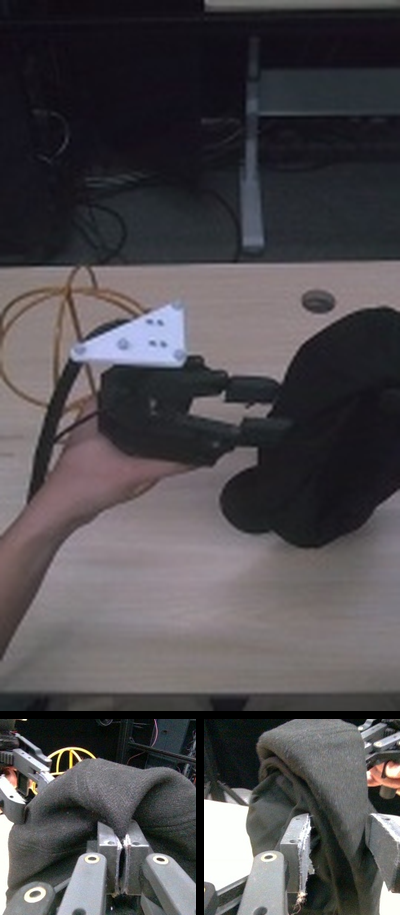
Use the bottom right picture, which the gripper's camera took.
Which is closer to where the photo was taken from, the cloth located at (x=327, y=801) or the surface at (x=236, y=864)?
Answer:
cloth located at (x=327, y=801)
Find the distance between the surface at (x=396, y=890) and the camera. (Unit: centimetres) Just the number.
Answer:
7.7
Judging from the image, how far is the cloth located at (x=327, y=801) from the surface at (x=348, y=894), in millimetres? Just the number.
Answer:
69
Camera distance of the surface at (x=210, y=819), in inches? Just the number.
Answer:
20.5
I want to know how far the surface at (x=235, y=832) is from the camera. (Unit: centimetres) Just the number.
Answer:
47.6
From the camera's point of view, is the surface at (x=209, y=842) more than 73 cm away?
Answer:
no
